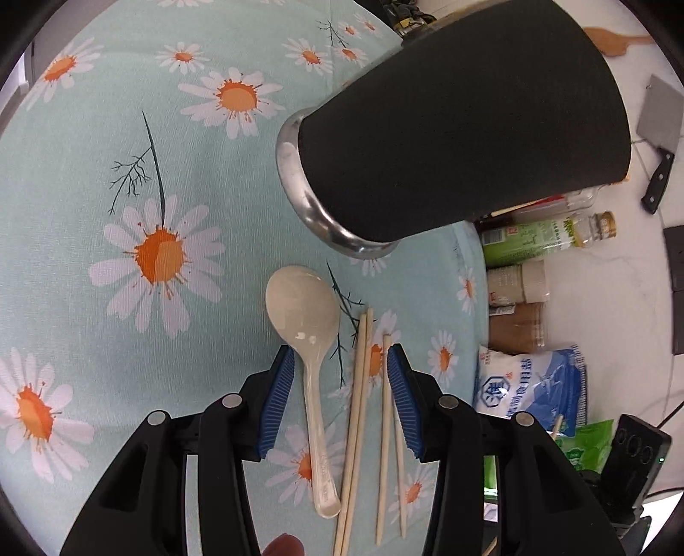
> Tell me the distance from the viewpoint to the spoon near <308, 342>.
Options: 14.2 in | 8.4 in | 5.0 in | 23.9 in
5.0 in
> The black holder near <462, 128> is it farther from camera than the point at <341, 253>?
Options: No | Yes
No
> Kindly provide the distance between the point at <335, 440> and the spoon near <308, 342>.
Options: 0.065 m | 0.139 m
0.065 m
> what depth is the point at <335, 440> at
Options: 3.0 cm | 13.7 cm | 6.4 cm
13.7 cm
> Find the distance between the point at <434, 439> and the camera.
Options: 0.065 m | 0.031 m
0.065 m
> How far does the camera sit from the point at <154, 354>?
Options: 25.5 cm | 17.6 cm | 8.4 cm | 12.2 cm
8.4 cm
